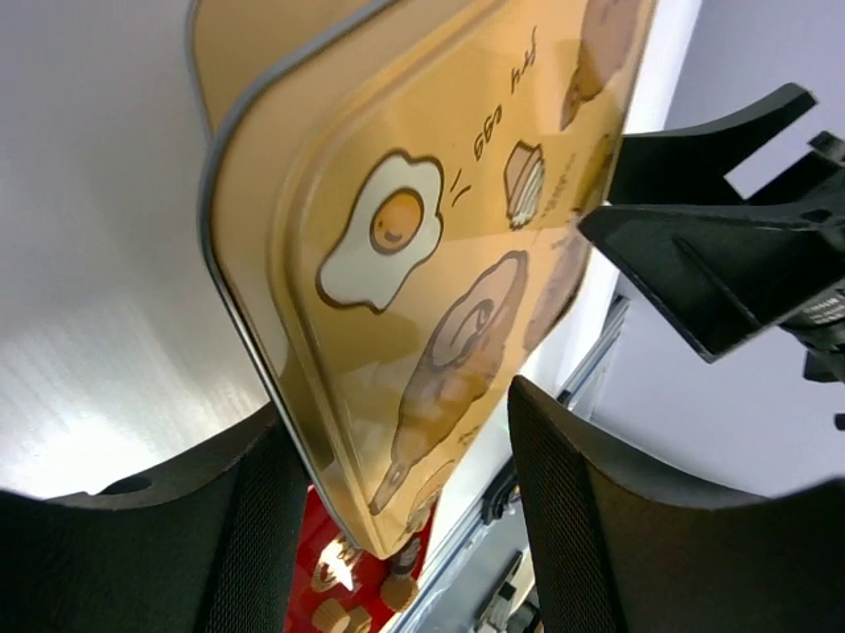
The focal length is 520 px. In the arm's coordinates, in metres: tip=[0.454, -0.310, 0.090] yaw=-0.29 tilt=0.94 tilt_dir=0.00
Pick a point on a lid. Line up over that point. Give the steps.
Lid: pixel (394, 172)
Where the gripper would land: (412, 382)
Error right in the picture ≈ -0.024 m
Error up in the picture ≈ 0.074 m
Picture right, in the arm's axes = (cos(yaw), sin(yaw)) = (cos(-0.29), sin(-0.29)) = (0.958, -0.286)
Picture up, in the arm's axes = (-sin(yaw), cos(yaw)) = (0.286, 0.958)
Move = error right * picture right + error up * picture up = -0.024 * (0.958, -0.286) + 0.074 * (0.286, 0.958) = (-0.002, 0.078) m
New position = tip + move = (0.454, -0.310) + (-0.002, 0.078) = (0.452, -0.232) m
Distance to move = sqrt((-0.002)^2 + 0.078^2) = 0.078 m
Lined up to begin with (within 0.02 m)? 0.078 >= 0.02, so no
